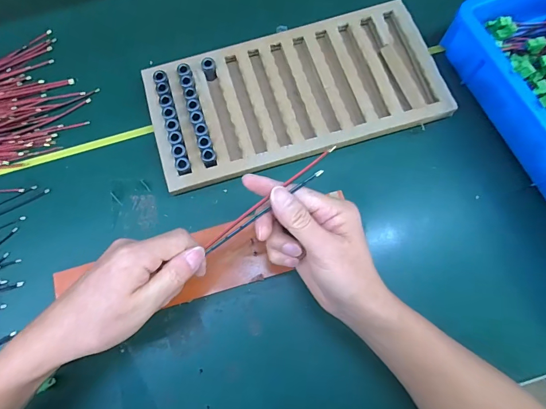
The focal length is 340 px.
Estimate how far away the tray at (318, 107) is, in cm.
44.3
